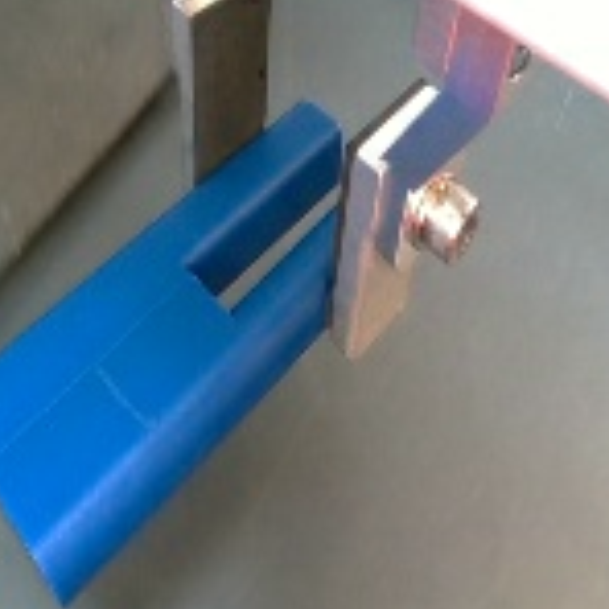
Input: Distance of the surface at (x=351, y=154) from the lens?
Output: 11.9 centimeters
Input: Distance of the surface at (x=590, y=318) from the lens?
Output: 20.2 centimeters
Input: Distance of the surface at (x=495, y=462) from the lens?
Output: 17.5 centimeters
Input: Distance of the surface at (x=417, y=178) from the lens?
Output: 12.1 centimeters
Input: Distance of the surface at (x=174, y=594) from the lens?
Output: 15.1 centimeters
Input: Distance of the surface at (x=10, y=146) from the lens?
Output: 19.4 centimeters
